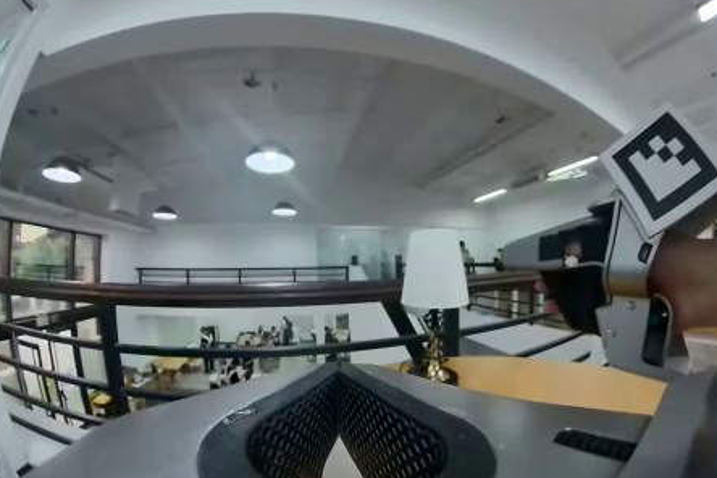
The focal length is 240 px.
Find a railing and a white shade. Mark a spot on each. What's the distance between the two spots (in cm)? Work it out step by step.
Railing: pixel (328, 272), depth ≈ 576.2 cm
White shade: pixel (435, 273), depth ≈ 50.5 cm
Difference across the image ≈ 64.4 cm
Depth difference = 576.2 − 50.5 = 525.7 cm
Distance = √(difference across the image² + depth difference²) = √(64.4² + 525.7²) = 529.6 cm
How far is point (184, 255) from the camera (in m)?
5.141
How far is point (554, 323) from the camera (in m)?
2.678
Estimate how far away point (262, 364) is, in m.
4.822
